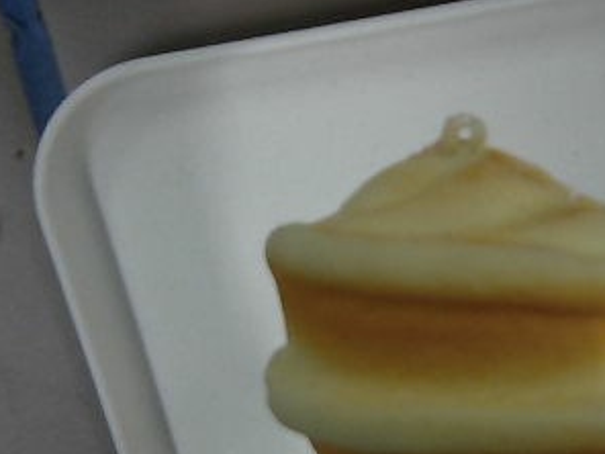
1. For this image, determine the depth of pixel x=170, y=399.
26.8 cm
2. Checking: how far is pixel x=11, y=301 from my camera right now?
26.4 cm
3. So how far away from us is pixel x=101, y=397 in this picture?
25.6 cm
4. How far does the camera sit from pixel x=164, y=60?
23.0 cm
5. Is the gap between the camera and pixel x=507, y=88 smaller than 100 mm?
No
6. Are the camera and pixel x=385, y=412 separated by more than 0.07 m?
Yes
